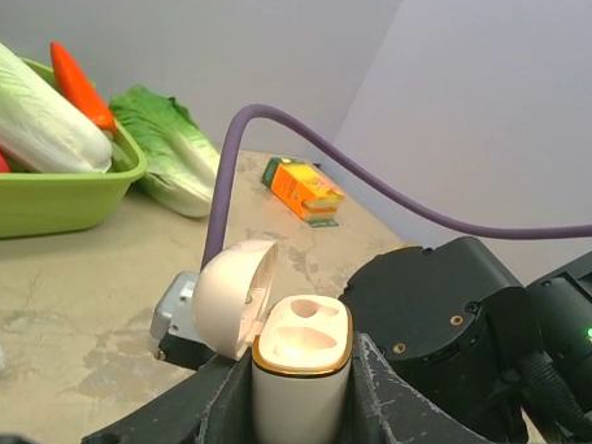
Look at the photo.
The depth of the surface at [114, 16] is 677 millimetres.
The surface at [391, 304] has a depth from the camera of 184 millimetres.
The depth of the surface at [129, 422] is 80 millimetres.
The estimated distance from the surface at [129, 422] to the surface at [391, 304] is 121 millimetres.
